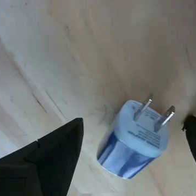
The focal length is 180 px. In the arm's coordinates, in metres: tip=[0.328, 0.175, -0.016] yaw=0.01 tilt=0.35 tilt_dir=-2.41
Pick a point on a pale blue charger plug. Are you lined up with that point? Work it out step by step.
Pale blue charger plug: pixel (136, 138)
Spot straight below the gripper: (139, 128)
Error right in the picture ≈ 0.002 m
Error up in the picture ≈ 0.017 m, after correcting for the viewing angle (in raw pixels, the point is below the landing spot)
Picture right, in the arm's axes = (cos(yaw), sin(yaw)) = (cos(0.01), sin(0.01)) = (1.000, 0.010)
Picture up, in the arm's axes = (-sin(yaw), cos(yaw)) = (-0.010, 1.000)
Move = error right × picture right + error up × picture up = 0.002 × (1.000, 0.010) + 0.017 × (-0.010, 1.000) = (0.002, 0.017) m
New position = tip + move = (0.328, 0.175) + (0.002, 0.017) = (0.330, 0.192) m
Length of the move = √(0.002² + 0.017²) = 0.017 m
Lined up (within 0.02 m)? 0.017 < 0.02, so yes
